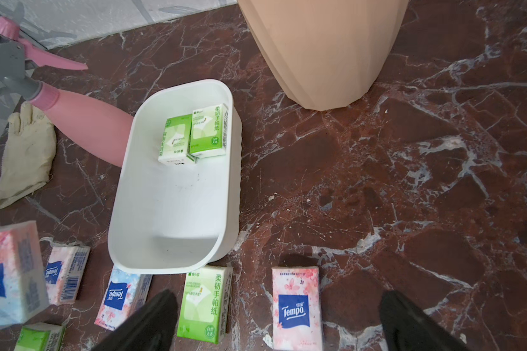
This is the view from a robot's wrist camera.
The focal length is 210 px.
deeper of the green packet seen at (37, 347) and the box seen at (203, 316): the green packet
